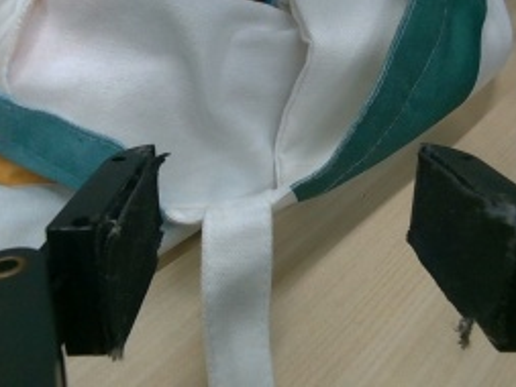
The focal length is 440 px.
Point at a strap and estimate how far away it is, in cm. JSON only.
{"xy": [245, 298], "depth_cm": 15.7}
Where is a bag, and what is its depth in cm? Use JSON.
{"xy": [113, 60], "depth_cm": 19.3}
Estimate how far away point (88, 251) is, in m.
0.067
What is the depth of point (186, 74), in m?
0.191
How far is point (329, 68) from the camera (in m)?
0.188
